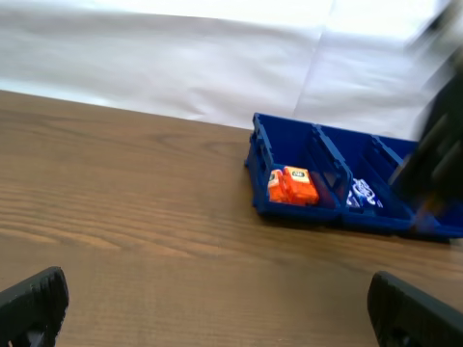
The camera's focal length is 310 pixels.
Which way is the blue three-compartment tray at column 313, row 150 from the fingertips, left or right, and how far? Roughly is fine. -> 13 cm right
Question for the scene: gripper goes 30 cm ahead in its facing direction — is the blue three-compartment tray at column 313, row 150 still beyond it? Yes or no? -> yes
